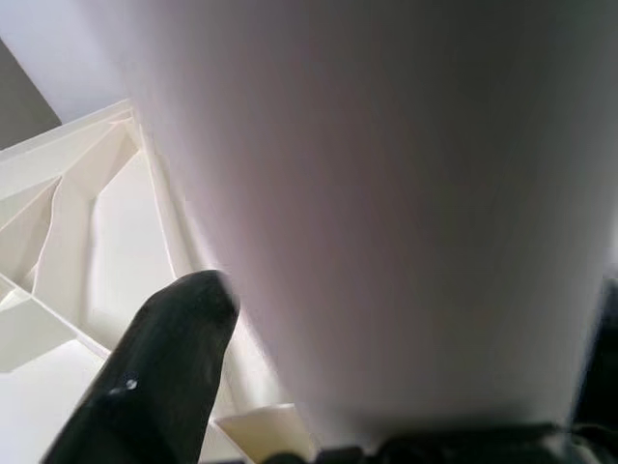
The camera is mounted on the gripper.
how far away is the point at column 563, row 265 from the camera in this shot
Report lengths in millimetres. 78 mm
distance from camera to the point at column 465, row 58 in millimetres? 66 mm
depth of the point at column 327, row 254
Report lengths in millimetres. 82 mm
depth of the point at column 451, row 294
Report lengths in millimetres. 76 mm
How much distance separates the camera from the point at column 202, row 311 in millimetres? 84 mm
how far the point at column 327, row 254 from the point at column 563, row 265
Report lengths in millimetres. 47 mm
